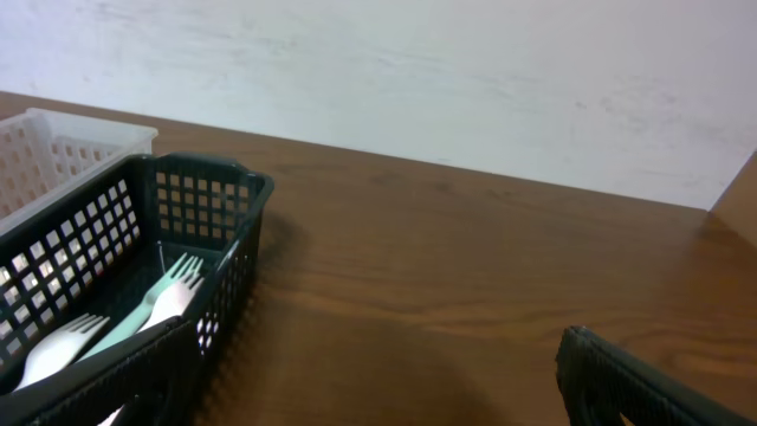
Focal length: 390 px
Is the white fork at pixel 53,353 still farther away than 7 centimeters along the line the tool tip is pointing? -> Yes.
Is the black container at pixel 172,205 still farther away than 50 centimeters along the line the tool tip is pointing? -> No.
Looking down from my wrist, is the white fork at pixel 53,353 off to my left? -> Yes.
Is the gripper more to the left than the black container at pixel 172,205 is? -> No.
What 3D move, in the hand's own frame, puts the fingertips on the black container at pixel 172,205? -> 18.0 centimeters to the left, 6.4 centimeters down, 23.5 centimeters forward.
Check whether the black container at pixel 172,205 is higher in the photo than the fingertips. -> Yes.
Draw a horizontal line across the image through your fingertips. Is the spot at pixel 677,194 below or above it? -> Above.
